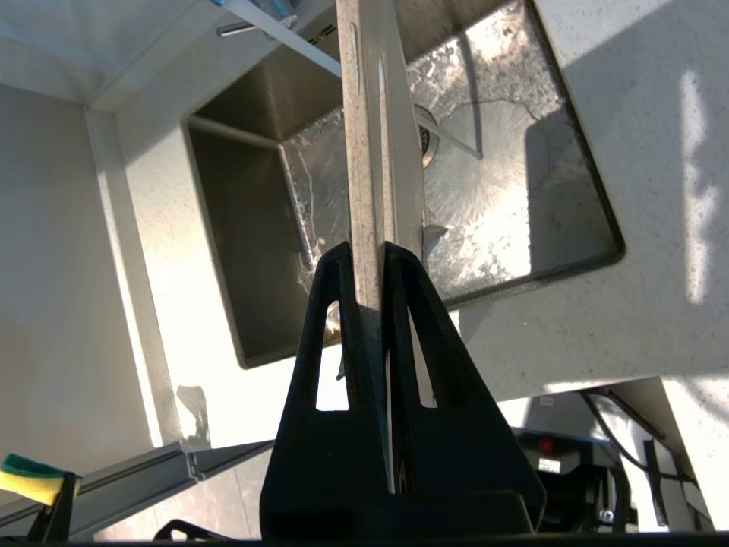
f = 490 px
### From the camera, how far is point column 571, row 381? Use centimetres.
Roughly 45.6 centimetres.

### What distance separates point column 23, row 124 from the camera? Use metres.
Depth: 0.742 metres.

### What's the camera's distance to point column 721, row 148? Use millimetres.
397 millimetres, roughly.

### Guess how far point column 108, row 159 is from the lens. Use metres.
I'd estimate 0.847 metres.

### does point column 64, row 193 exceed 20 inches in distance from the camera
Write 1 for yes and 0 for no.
1

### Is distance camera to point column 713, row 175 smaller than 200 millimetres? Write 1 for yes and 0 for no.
0

